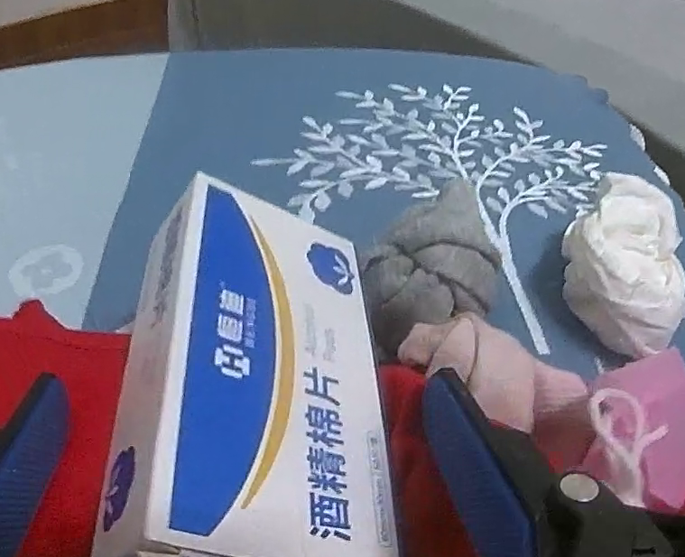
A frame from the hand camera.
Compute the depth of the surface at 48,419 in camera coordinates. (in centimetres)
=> 9.7 cm
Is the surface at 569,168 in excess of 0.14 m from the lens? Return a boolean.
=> true
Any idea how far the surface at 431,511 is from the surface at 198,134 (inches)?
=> 9.7 in
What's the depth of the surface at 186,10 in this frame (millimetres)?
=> 1409 mm
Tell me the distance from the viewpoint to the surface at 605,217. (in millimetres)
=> 203 mm
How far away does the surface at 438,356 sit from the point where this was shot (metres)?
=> 0.130 m
